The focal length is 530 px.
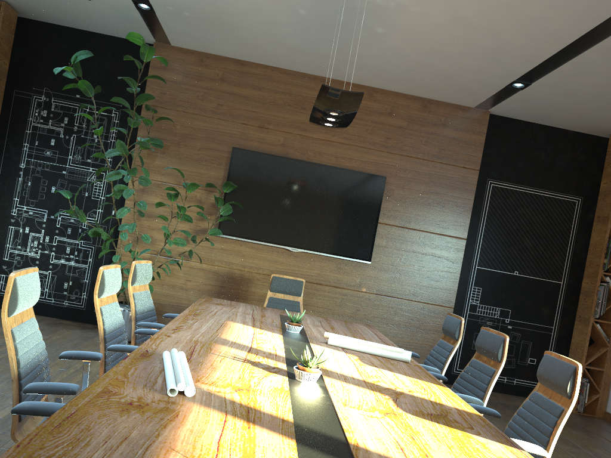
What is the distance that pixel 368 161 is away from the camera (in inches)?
274

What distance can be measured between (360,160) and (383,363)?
12.8 feet

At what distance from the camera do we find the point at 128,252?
677 cm

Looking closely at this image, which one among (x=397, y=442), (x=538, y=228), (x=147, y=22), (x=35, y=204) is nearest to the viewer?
(x=397, y=442)

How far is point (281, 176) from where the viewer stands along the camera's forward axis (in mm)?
6804

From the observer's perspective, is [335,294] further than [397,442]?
Yes

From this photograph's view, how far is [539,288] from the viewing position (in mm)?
7240

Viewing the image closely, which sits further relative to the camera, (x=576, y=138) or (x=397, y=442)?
(x=576, y=138)

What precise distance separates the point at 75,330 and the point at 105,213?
1532 millimetres

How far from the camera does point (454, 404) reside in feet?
9.11

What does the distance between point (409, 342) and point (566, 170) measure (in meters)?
3.20

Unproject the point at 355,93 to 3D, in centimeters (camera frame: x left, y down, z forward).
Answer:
(-35, -111, 367)

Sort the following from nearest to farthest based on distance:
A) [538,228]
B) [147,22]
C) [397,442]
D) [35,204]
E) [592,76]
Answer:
1. [397,442]
2. [592,76]
3. [147,22]
4. [35,204]
5. [538,228]

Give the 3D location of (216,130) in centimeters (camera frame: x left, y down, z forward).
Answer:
(115, -159, 681)

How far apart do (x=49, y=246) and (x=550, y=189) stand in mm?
6695

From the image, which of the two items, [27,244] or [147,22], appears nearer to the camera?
[147,22]

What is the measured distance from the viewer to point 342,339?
12.8 ft

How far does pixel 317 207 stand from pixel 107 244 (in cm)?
262

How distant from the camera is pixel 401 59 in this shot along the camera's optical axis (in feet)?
19.2

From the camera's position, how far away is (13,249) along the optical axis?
6769mm

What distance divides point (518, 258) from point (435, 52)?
318 cm

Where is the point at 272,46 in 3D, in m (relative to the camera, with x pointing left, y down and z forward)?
(0.38, -2.41, 6.14)

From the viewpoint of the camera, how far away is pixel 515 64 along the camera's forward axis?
5429mm
